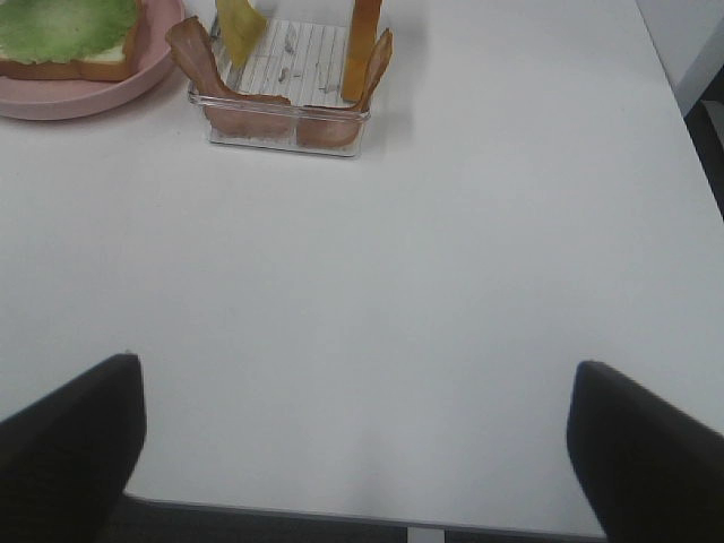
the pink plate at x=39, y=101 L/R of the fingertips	left
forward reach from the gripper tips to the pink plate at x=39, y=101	33.2cm
